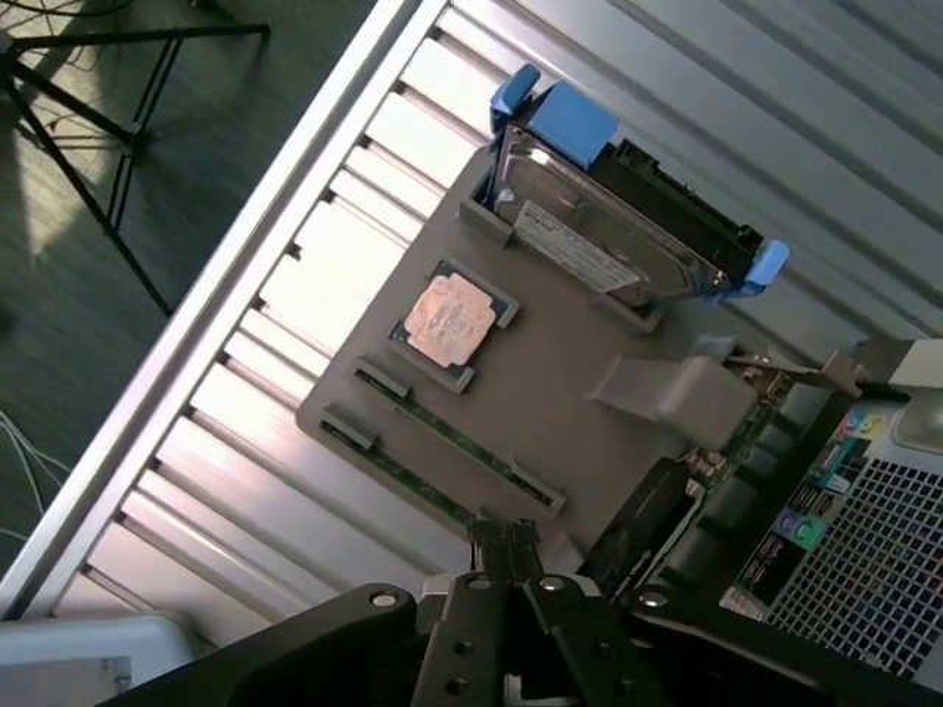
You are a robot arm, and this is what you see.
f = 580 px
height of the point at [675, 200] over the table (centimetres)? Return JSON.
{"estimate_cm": 15.6}
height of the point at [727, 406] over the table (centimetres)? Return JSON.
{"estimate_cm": 14.6}
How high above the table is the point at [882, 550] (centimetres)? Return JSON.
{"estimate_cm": 9.7}
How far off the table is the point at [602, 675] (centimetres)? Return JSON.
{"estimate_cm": 28.6}
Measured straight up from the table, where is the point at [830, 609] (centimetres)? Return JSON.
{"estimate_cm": 9.1}
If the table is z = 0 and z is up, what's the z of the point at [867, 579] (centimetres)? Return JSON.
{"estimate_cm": 9.5}
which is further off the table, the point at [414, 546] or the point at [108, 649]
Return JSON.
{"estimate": "point at [108, 649]"}
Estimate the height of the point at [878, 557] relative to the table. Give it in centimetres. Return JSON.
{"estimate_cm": 9.5}
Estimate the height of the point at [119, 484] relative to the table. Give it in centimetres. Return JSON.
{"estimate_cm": 0.0}
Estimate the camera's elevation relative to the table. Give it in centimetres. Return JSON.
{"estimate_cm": 36.2}
